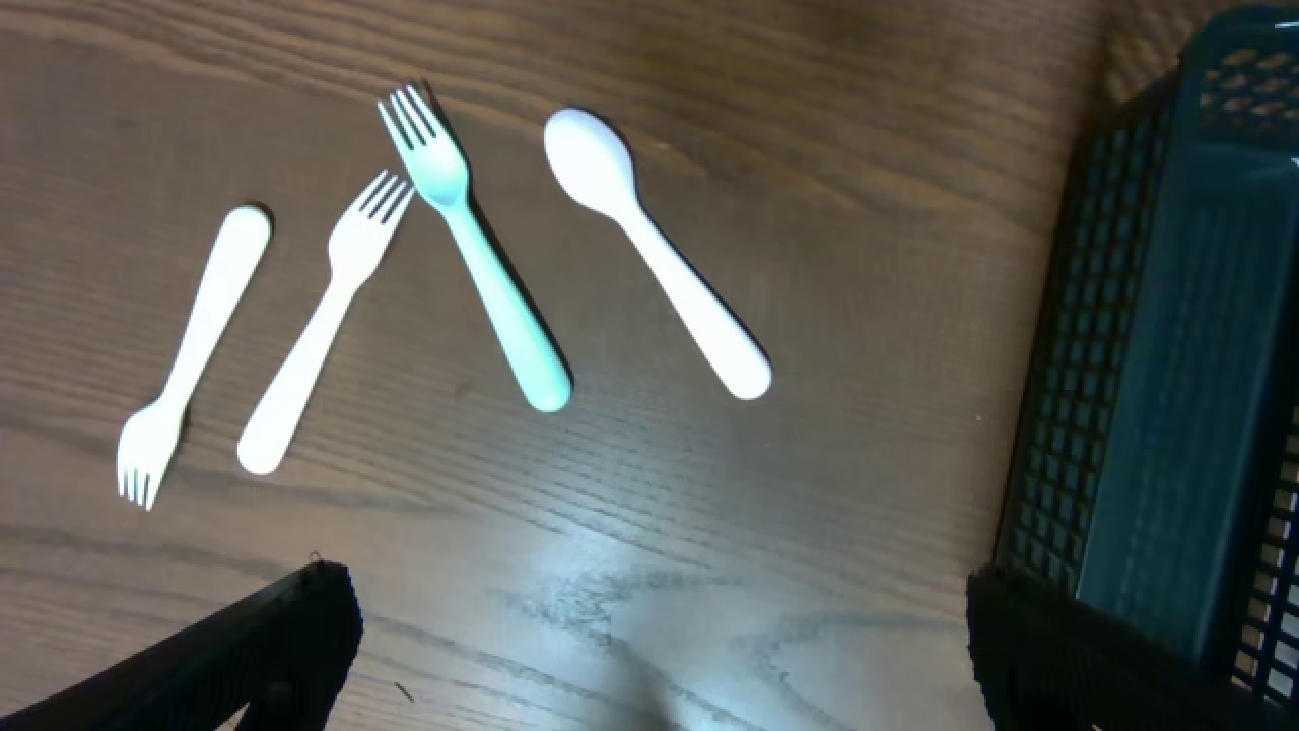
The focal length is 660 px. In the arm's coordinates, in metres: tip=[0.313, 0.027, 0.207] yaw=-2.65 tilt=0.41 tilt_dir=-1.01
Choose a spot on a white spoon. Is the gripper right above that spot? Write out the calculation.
White spoon: at (589, 153)
Spot straight below the gripper: (666, 415)
Gap right in the picture: about -0.037 m
Gap up in the picture: about 0.122 m
Picture right, in the arm's axes = (cos(yaw), sin(yaw)) = (cos(-2.65), sin(-2.65)) = (-0.882, -0.472)
Picture up, in the arm's axes = (-sin(yaw), cos(yaw)) = (0.472, -0.882)
Move = gap right * picture right + gap up * picture up = -0.037 * (-0.882, -0.472) + 0.122 * (0.472, -0.882) = (0.090, -0.090) m
Goal = tip + move = (0.313, 0.027) + (0.090, -0.090) = (0.403, -0.063) m
Length of the move = sqrt(0.090^2 + (-0.090)^2) = 0.127 m
Lined up (within 0.02 m)? 0.127 >= 0.02, so no
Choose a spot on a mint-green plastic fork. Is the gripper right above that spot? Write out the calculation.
Mint-green plastic fork: at (421, 139)
Spot straight below the gripper: (666, 415)
Gap right in the picture: about -0.116 m
Gap up in the picture: about 0.129 m
Picture right, in the arm's axes = (cos(yaw), sin(yaw)) = (cos(-2.65), sin(-2.65)) = (-0.882, -0.472)
Picture up, in the arm's axes = (-sin(yaw), cos(yaw)) = (0.472, -0.882)
Move = gap right * picture right + gap up * picture up = -0.116 * (-0.882, -0.472) + 0.129 * (0.472, -0.882) = (0.163, -0.059) m
Goal = tip + move = (0.313, 0.027) + (0.163, -0.059) = (0.476, -0.032) m
Length of the move = sqrt(0.163^2 + (-0.059)^2) = 0.173 m
Lined up (within 0.02 m)? 0.173 >= 0.02, so no
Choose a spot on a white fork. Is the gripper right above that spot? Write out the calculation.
White fork: at (368, 224)
Spot straight below the gripper: (666, 415)
Gap right in the picture: about -0.142 m
Gap up in the picture: about 0.089 m
Picture right, in the arm's axes = (cos(yaw), sin(yaw)) = (cos(-2.65), sin(-2.65)) = (-0.882, -0.472)
Picture up, in the arm's axes = (-sin(yaw), cos(yaw)) = (0.472, -0.882)
Move = gap right * picture right + gap up * picture up = -0.142 * (-0.882, -0.472) + 0.089 * (0.472, -0.882) = (0.167, -0.011) m
Goal = tip + move = (0.313, 0.027) + (0.167, -0.011) = (0.480, 0.016) m
Length of the move = sqrt(0.167^2 + (-0.011)^2) = 0.167 m
Lined up (within 0.02 m)? 0.167 >= 0.02, so no
